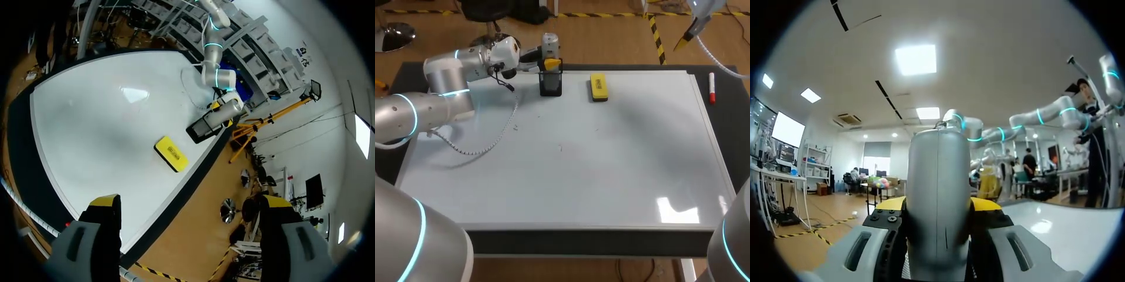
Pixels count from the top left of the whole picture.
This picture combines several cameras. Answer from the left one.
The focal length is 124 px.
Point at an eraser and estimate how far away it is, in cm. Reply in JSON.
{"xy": [171, 154], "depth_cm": 35.7}
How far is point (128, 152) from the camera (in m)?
0.30
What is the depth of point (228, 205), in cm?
154.6
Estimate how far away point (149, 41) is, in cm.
152.7
